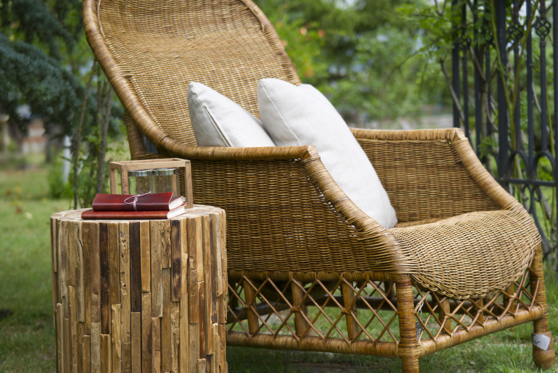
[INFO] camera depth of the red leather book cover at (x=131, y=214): 1.642 m
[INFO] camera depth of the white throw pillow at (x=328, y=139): 2.081 m
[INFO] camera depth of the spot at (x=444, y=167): 2.292 m
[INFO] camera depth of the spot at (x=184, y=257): 1.648 m
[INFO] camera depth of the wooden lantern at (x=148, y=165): 1.816 m
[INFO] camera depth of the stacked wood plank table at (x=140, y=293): 1.623 m
